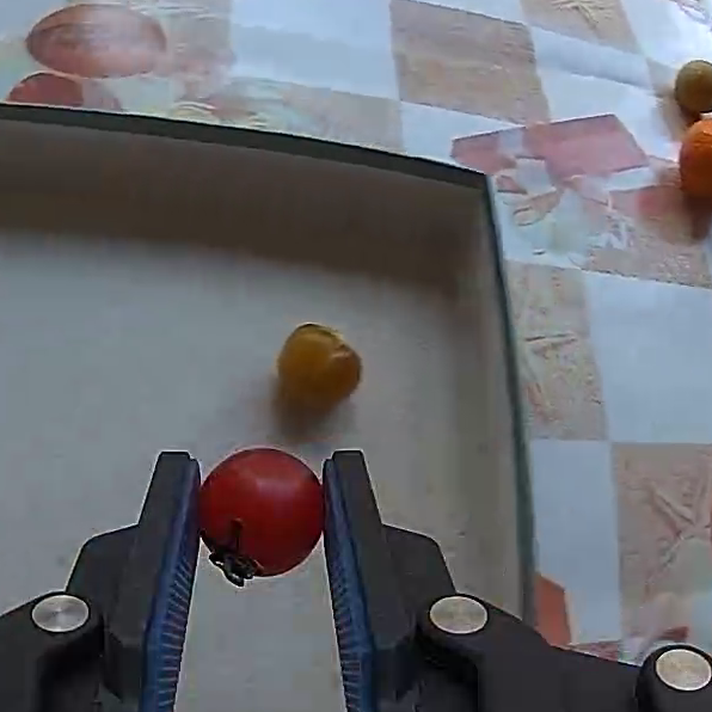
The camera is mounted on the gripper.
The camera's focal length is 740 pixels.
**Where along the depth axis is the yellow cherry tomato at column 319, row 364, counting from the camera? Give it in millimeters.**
190 mm.

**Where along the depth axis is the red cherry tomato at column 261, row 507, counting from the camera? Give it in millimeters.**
111 mm.

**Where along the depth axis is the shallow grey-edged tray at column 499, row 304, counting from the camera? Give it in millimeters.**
194 mm.

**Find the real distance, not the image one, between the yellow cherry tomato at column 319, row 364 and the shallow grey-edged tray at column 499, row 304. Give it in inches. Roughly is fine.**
2 in.

